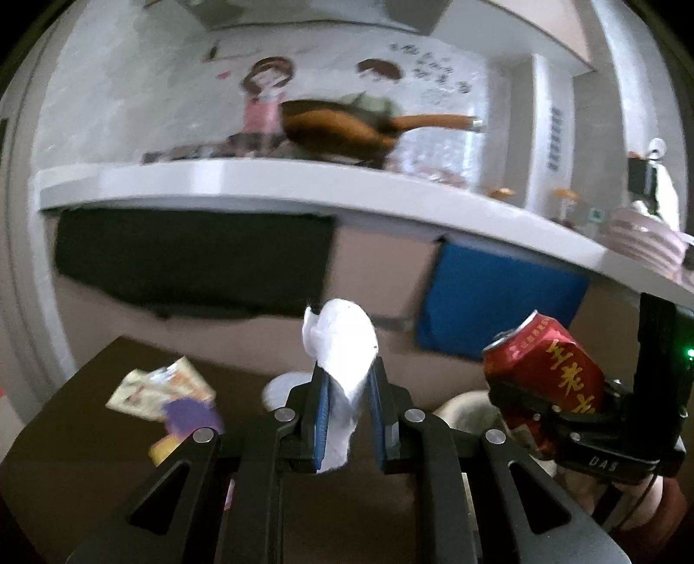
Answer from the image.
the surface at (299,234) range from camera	14 inches
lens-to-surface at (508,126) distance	30 inches
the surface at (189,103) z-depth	28 inches
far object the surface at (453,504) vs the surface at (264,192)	The surface at (264,192)
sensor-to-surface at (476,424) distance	16 inches
